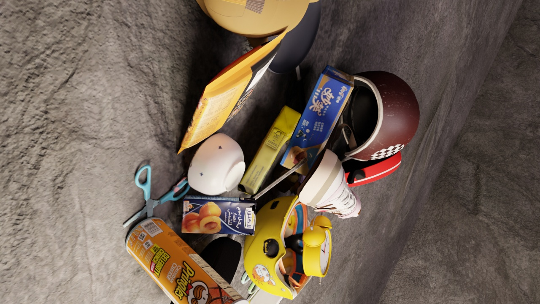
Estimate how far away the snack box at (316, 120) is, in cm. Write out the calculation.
Edge pixels: (343, 72), (297, 171)
Actual size parallel to the image plane ≈ 23.1 cm
Size in pixels = √((343 - 297)² + (171 - 72)²) = 109 px
Focal length ≈ 390 px
Depth = focal length × actual size / size in pixels = 390 × 23.1 / 109 = 82.7 cm
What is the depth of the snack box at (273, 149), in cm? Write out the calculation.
Edge pixels: (293, 109), (244, 193)
Actual size parallel to the image plane ≈ 19.2 cm
Size in pixels = √((293 - 244)² + (193 - 109)²) = 97 px
Depth = focal length × actual size / size in pixels = 390 × 19.2 / 97 = 77.2 cm
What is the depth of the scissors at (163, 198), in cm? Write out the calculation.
Edge pixels: (141, 166), (126, 226)
Actual size parallel to the image plane ≈ 10.2 cm
Size in pixels = √((141 - 126)² + (226 - 166)²) = 62 px
Depth = focal length × actual size / size in pixels = 390 × 10.2 / 62 = 64.2 cm
